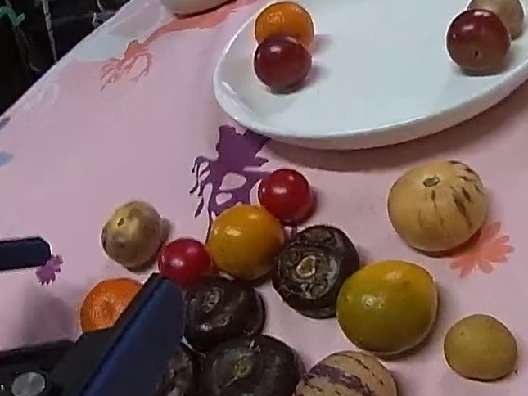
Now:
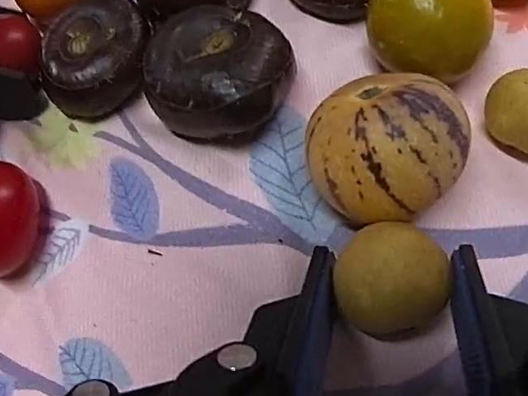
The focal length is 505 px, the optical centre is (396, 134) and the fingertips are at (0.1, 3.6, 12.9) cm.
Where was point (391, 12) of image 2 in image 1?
[350, 315]
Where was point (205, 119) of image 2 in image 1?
out of view
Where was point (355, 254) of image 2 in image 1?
out of view
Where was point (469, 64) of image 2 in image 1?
[425, 327]
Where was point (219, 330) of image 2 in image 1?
out of view
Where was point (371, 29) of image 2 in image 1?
[342, 328]
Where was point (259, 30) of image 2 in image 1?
[267, 353]
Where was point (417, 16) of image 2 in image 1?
[367, 314]
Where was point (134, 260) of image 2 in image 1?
out of view
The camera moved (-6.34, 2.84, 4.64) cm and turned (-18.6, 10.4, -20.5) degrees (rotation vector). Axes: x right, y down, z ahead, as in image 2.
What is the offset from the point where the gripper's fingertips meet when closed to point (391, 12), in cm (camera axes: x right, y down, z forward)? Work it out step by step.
Match in image 1: (350, 315)
Lens distortion: small
Corrected for the turn = (350, 315) rotated by (18.6, -10.4, 20.5) degrees = (229, 107)
Parallax in x = 229 - 391 = -162 px
Pixels from centre = 229 - 396 = -167 px
Depth = (focal length * move right - pixels from centre * move ahead) / parallax = (505 * (-6.34) - (-167) * 4.64) / (-162) = (-3201.7 - (-774.88)) / (-162) = -2426.82 / (-162) = 15.0 cm
Right of the camera = (x - centre x) * depth / focal length = (391 - 396) * 15.0 / 505 = -0.1 cm
Down from the camera = (y - centre y) * depth / focal length = (12 - 134) * 15.0 / 505 = -3.6 cm
Offset = (right, down, depth) - fingertips = (-0.1, -3.6, 15.0) - (0.1, 3.6, 12.9) = (-0.2, -7.2, 2.1) cm
Would the fingertips close on that exact spot? no
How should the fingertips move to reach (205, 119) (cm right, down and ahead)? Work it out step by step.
Match in image 1: out of view, so can't triangulate
Depth by eye ≈ 12.8 cm
Right of the camera ≈ -5.1 cm
Down from the camera ≈ -0.4 cm
Offset = (right, down, depth) - fingertips = (-5.1, -0.4, 12.8) - (0.1, 3.6, 12.9) = (-5.2, -4.0, -0.1) cm
Would the fingertips close on that exact spot? no
